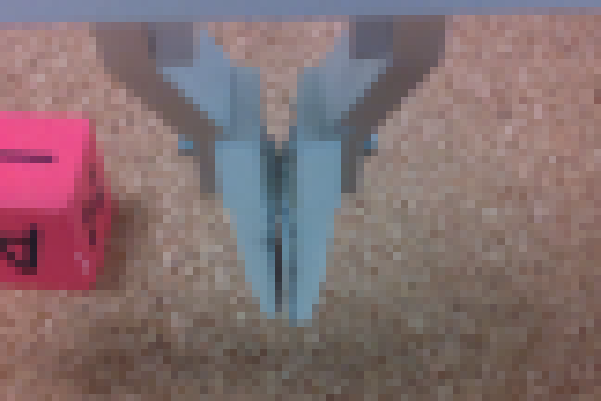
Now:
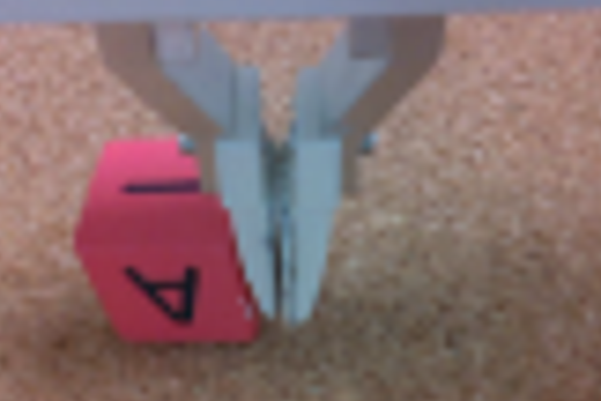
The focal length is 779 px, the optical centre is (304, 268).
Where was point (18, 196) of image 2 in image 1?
out of view
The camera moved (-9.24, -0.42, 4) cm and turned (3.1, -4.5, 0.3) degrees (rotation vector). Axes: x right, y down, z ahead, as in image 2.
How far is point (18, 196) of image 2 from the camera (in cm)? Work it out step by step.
Same point in image 1: out of view, so can't triangulate
Estimated depth ≈ 22.2 cm
